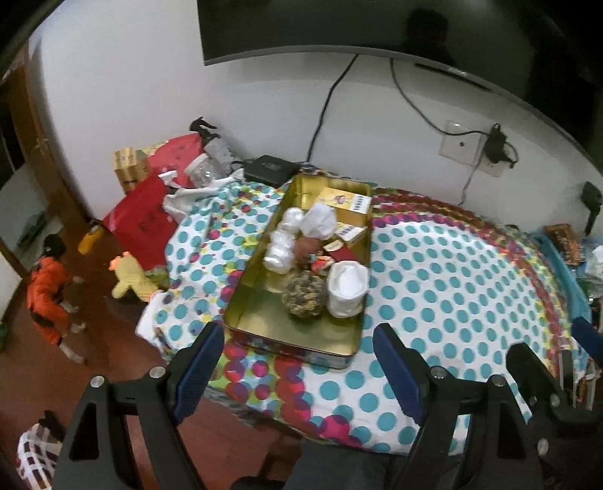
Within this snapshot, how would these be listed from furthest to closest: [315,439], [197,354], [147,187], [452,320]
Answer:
[147,187], [452,320], [315,439], [197,354]

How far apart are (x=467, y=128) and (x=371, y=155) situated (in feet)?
0.787

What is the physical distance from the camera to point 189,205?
0.471 meters

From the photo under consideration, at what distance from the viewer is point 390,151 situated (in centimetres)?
44.8

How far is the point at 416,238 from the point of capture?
394mm

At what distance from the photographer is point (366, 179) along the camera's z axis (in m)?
0.521

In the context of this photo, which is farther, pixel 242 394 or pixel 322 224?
pixel 322 224

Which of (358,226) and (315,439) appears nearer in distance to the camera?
(315,439)

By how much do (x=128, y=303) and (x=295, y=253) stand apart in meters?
0.473

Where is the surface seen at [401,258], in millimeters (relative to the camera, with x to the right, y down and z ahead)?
(175, -2, 364)

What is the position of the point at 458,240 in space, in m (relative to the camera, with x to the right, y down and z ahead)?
(0.327, -0.040, 0.389)

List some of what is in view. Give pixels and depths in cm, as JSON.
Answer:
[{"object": "woven ball", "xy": [304, 293], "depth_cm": 26.5}, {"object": "gold tin tray", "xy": [249, 302], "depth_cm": 31.3}]

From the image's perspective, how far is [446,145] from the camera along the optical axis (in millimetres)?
378

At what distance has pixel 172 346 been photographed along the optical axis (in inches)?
10.87

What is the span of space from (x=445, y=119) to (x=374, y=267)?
355mm

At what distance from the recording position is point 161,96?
1.584 ft

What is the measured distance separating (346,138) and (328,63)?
0.181 meters

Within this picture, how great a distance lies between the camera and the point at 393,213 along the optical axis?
0.440m
